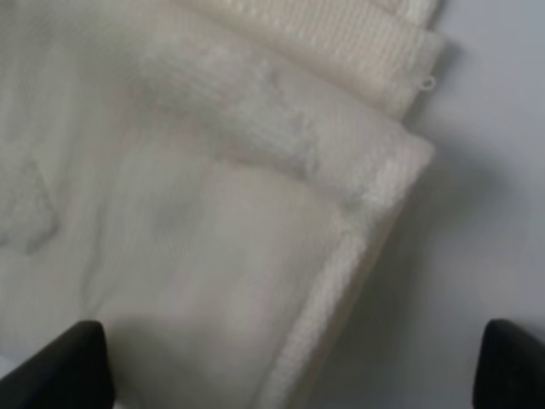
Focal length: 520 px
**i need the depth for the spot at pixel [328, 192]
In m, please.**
0.103 m.

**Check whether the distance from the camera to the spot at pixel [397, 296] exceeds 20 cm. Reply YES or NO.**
NO.

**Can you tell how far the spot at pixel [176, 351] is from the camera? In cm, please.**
11.9 cm.

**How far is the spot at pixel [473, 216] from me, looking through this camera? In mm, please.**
116 mm.

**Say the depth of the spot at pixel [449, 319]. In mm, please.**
123 mm.

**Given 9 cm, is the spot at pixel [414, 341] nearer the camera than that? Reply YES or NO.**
NO.

